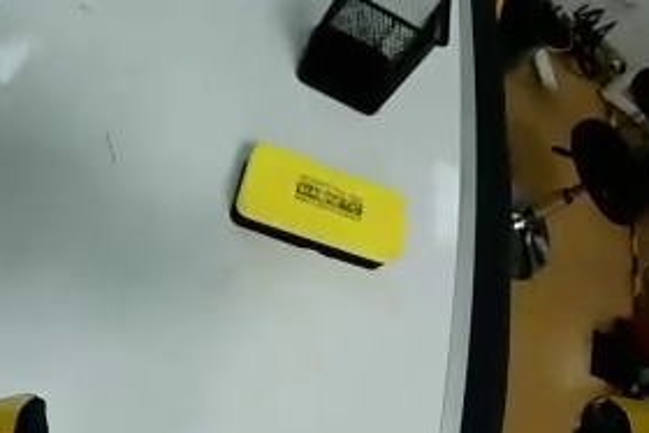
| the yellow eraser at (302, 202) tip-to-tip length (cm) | 11 |
